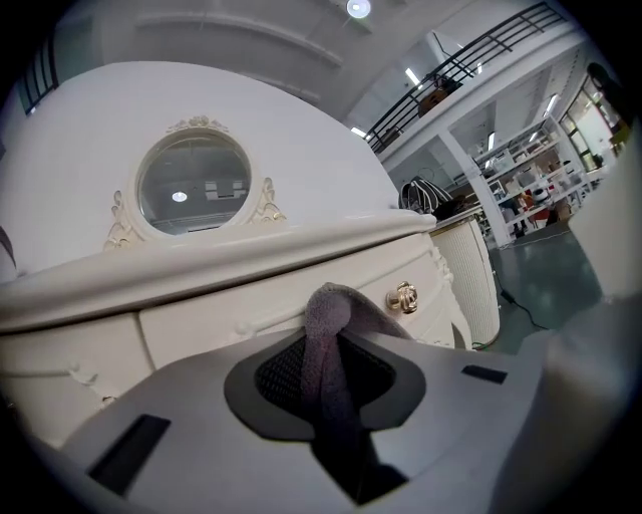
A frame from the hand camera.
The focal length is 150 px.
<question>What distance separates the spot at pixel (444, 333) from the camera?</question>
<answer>0.169 m.</answer>
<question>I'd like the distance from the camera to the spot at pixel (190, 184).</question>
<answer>0.450 m.</answer>
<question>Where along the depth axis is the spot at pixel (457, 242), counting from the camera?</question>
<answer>0.580 m.</answer>
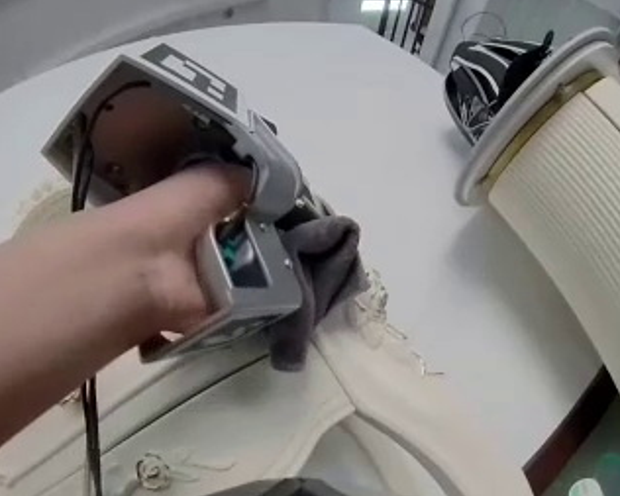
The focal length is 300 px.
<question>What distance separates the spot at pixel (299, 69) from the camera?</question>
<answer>1.251 m.</answer>
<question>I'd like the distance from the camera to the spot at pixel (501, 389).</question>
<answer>0.612 m.</answer>
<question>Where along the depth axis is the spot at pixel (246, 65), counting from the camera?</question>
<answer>1.253 m.</answer>
